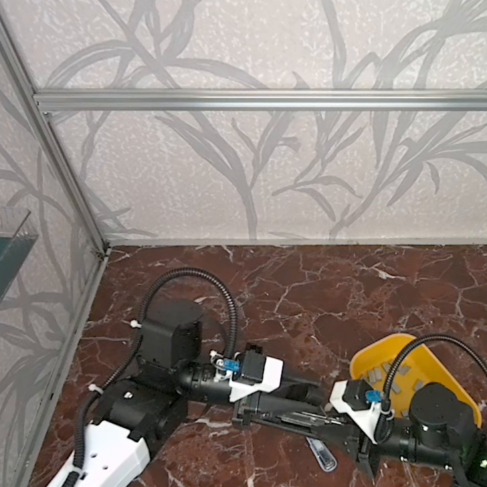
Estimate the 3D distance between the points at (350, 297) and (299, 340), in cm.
16.2
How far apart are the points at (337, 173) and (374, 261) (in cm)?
23.3
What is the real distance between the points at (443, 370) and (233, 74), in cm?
69.6
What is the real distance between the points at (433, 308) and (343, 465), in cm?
42.0
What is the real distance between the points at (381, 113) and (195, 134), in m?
0.392
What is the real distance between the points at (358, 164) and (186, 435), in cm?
67.8
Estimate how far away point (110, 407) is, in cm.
53.5
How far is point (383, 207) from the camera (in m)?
1.203
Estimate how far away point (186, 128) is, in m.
1.035
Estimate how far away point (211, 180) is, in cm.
113.7
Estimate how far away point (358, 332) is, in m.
1.069
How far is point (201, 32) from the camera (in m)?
0.887
